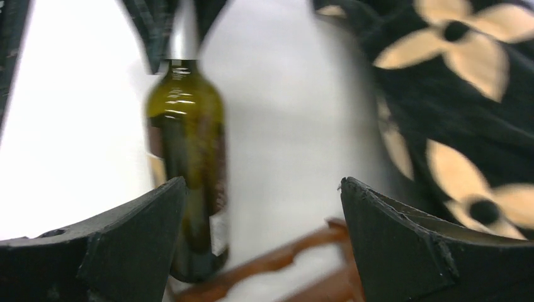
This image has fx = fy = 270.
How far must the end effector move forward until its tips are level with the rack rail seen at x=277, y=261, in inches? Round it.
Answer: Around 1 in.
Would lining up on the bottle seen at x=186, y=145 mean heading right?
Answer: No.
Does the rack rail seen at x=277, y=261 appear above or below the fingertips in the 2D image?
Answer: Below.
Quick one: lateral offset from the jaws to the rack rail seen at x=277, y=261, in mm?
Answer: Right by 17 mm.
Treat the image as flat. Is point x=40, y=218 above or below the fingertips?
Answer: Below.
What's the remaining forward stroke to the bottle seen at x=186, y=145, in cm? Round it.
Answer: Around 7 cm.
